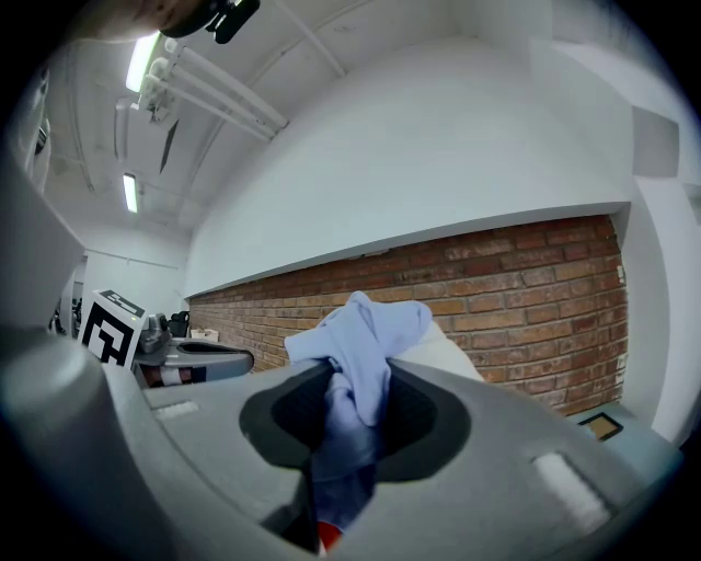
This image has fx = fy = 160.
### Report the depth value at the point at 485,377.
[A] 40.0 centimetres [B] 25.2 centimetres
[A]

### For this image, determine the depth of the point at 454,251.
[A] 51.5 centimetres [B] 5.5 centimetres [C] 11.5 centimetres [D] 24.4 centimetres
[A]

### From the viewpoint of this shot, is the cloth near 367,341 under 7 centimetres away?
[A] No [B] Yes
[A]

